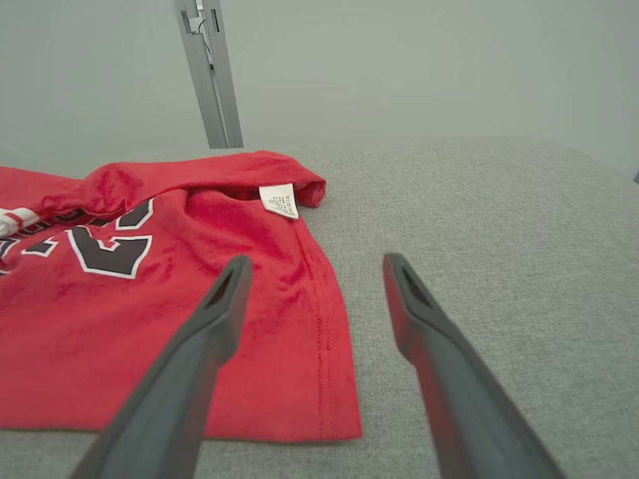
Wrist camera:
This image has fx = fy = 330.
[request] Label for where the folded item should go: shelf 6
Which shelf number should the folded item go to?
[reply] Shelf 6
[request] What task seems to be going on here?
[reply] The gripper seems to be about to fold or pick up a piece of clothing.
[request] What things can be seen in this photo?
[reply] Red garment, grey surface, metal post, gripper fingers
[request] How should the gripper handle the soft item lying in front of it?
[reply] Pinch it gently by an edge or corner and lift slowly so it doesn't bunch up.
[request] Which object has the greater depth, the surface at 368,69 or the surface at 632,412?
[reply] surface at 368,69
